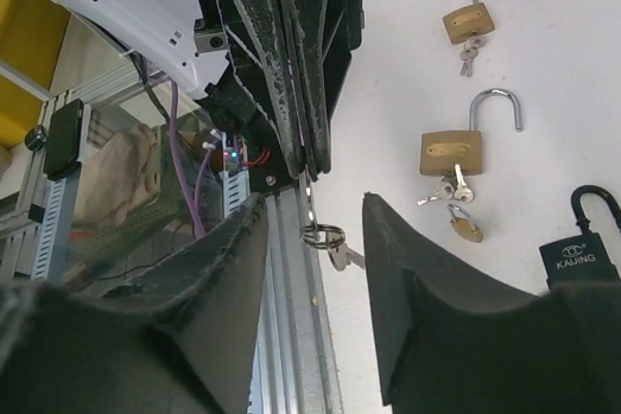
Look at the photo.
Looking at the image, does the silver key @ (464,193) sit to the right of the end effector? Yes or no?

Yes

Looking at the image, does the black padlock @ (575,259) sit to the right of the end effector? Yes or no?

Yes

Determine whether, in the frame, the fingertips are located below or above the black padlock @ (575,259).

Above

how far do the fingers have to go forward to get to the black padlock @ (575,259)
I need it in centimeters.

10.0

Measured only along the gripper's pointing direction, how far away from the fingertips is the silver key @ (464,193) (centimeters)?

19.6

